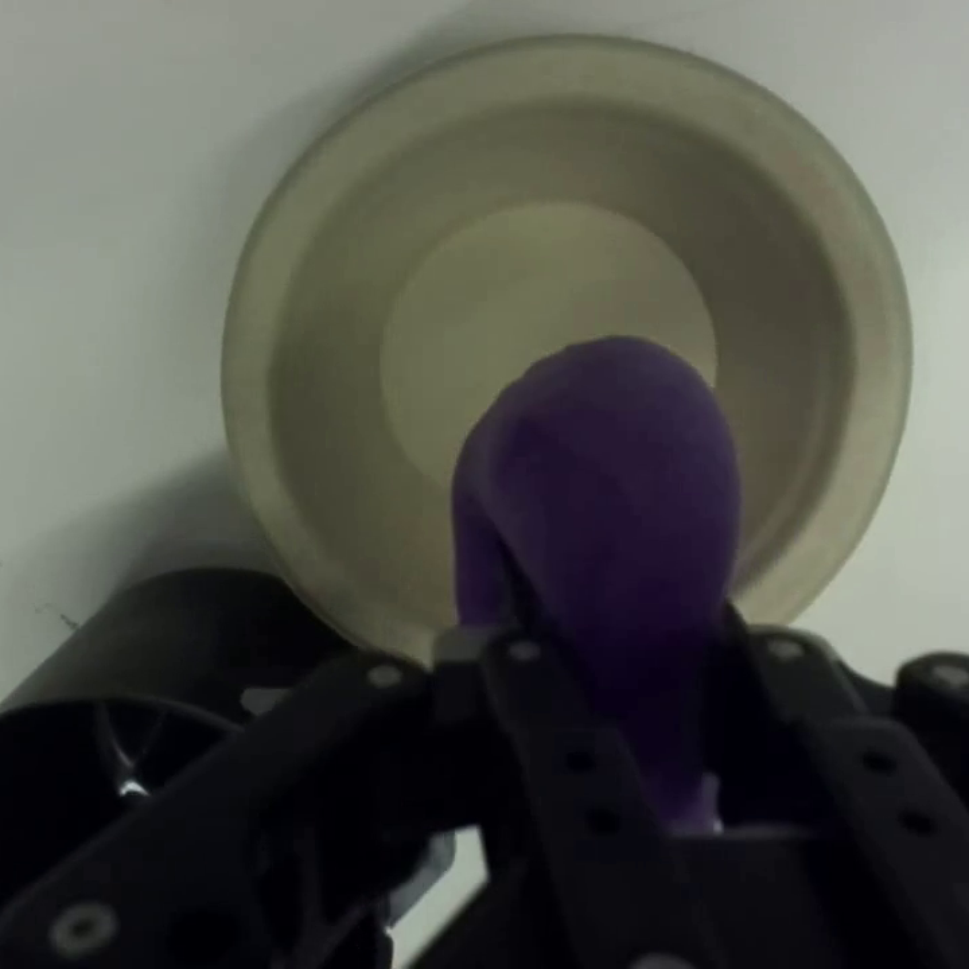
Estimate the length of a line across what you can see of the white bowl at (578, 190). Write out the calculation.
Actual span: about 15.2 cm
Edges: (223, 375), (906, 304)
Apparent span = sqrt((906 - 223)^2 + (375 - 304)^2) = 687 px
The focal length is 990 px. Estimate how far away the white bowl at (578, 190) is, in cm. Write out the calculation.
Distance from the camera = focal length * actual span / apparent span = 990 * 15.2 / 687 = 21.9 cm
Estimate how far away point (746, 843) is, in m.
0.096
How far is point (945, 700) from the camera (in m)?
0.116
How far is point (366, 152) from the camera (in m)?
0.214
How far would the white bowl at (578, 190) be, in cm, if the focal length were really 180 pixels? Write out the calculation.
Distance from the camera = focal length * actual span / apparent span = 180 * 15.2 / 687 = 4.0 cm
